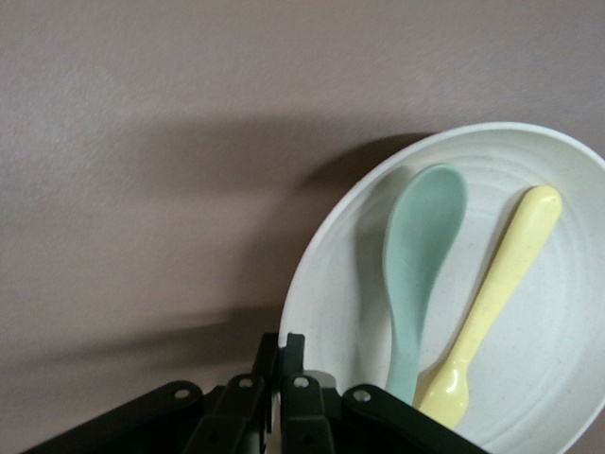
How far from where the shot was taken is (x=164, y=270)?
156mm

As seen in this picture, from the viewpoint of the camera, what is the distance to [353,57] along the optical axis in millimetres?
156

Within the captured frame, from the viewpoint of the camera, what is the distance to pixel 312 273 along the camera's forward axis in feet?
0.506

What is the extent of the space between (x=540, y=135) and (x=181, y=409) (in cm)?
17.1

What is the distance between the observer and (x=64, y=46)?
131 mm

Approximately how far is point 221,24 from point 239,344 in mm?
137

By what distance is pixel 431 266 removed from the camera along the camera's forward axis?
0.162m

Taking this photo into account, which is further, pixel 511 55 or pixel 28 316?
pixel 511 55

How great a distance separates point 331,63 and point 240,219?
0.077 metres

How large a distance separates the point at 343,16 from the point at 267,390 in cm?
14.8

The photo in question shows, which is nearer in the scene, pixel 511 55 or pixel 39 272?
pixel 39 272

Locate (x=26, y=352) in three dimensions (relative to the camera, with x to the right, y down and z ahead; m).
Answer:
(-0.115, 0.050, 0.150)

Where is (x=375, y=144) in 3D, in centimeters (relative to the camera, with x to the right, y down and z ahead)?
(3.2, -4.0, 16.7)

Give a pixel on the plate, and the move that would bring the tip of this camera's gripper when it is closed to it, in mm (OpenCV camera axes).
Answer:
(557,359), offset (150, 9, 37)

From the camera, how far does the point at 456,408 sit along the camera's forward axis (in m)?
0.188

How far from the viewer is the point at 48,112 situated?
0.134 metres

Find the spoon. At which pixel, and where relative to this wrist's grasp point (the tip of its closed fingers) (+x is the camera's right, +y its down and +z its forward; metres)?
(421,255), offset (0.061, -0.051, -0.005)

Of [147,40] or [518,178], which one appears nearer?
[147,40]

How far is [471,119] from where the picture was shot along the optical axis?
0.176m
